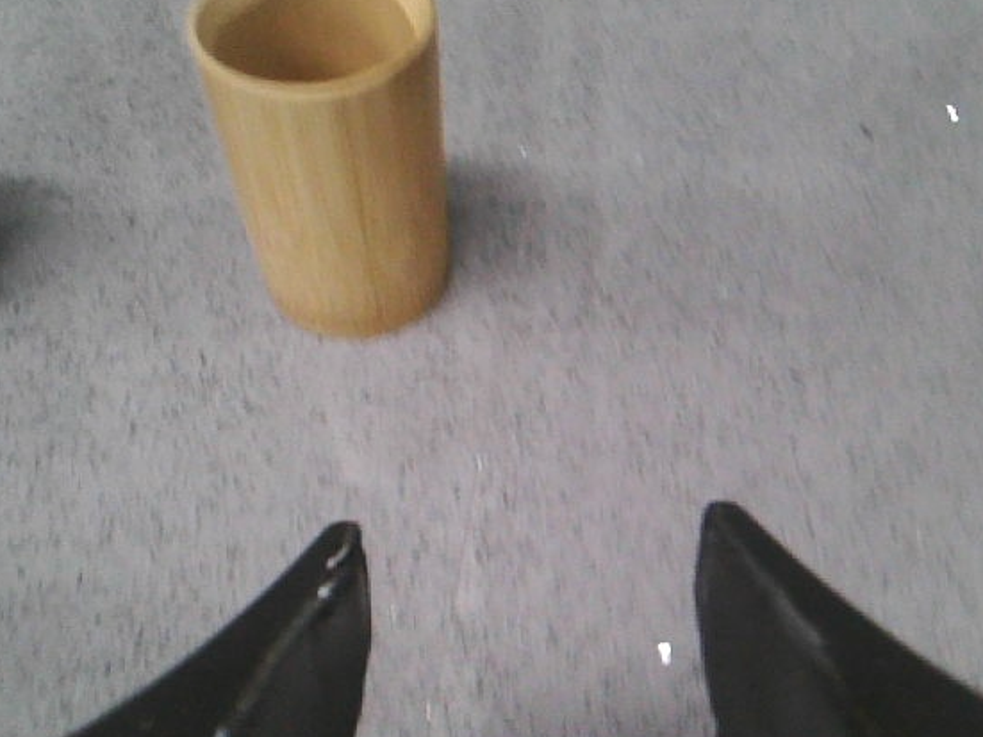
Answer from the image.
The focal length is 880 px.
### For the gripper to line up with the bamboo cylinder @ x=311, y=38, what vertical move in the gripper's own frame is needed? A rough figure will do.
up 6 cm

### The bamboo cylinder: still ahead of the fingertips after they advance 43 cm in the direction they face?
no

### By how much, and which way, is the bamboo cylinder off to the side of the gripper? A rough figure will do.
left 8 cm

